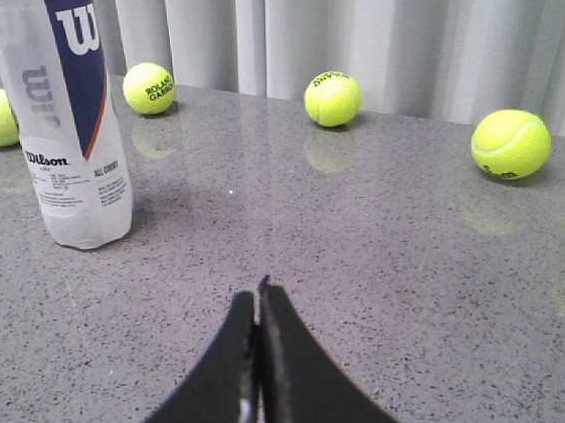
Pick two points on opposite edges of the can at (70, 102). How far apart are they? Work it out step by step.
Real span ~ 6.4 cm
Endpoints: (17, 118), (109, 91)
Span in the image = sqrt((109 - 17)**2 + (118 - 91)**2) = 96 px
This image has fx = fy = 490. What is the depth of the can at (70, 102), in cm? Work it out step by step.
Distance = focal length * real span / span in the image = 490 * 6.4 / 96 = 32.7 cm
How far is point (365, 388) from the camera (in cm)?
28.9
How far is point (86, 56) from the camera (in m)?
0.33
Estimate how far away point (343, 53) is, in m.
0.66
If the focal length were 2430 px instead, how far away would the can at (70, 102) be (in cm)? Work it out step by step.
Distance = focal length * real span / span in the image = 2430 * 6.4 / 96 = 162.0 cm
